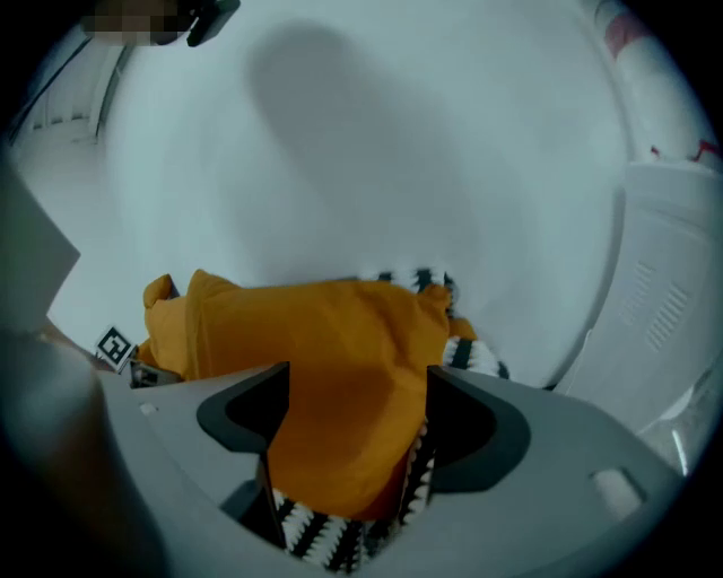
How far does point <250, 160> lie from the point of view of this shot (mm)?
Point <250, 160> lies at roughly 234 mm from the camera.
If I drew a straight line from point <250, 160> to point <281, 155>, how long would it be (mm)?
Straight-line distance, point <250, 160> to point <281, 155>: 73 mm.
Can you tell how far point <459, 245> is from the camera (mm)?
Point <459, 245> is at a depth of 232 mm.
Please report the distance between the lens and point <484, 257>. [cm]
The camera is separated from point <484, 257> by 22.9 cm.
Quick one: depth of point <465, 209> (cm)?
Measured from the camera, point <465, 209> is 20.6 cm away.
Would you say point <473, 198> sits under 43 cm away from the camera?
Yes
